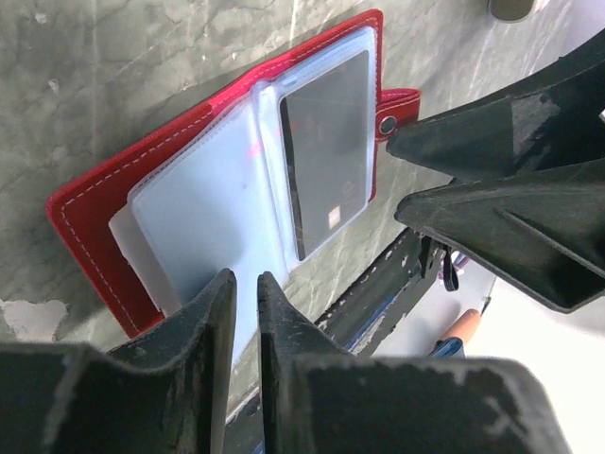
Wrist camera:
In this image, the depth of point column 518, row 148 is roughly 20.4 cm.
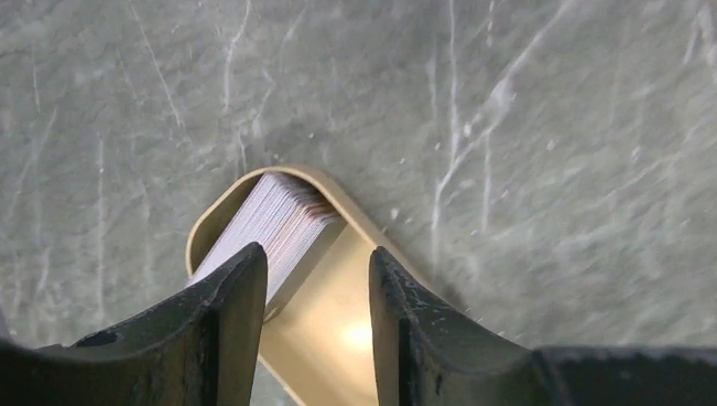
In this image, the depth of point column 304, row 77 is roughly 29.4 cm.
